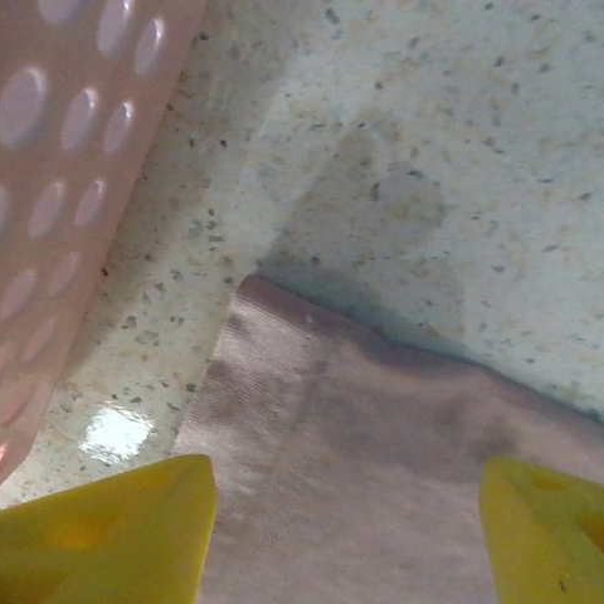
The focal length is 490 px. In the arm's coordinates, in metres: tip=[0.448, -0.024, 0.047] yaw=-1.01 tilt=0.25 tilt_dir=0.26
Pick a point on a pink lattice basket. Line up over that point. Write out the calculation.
Pink lattice basket: pixel (24, 214)
Where the gripper would land: (337, 403)
Error right in the image: about -0.051 m
Error up in the image: about 0.051 m
Image right, in the arm's axes = (cos(yaw), sin(yaw)) = (cos(-1.01), sin(-1.01)) = (0.532, -0.847)
Image up, in the arm's axes = (-sin(yaw), cos(yaw)) = (0.847, 0.532)
Move = error right * image right + error up * image up = -0.051 * (0.532, -0.847) + 0.051 * (0.847, 0.532) = (0.016, 0.070) m
New position = tip + move = (0.448, -0.024) + (0.016, 0.070) = (0.464, 0.046) m
Length of the move = sqrt(0.016^2 + 0.070^2) = 0.072 m
Lined up to begin with (within 0.02 m)? 0.072 >= 0.02, so no
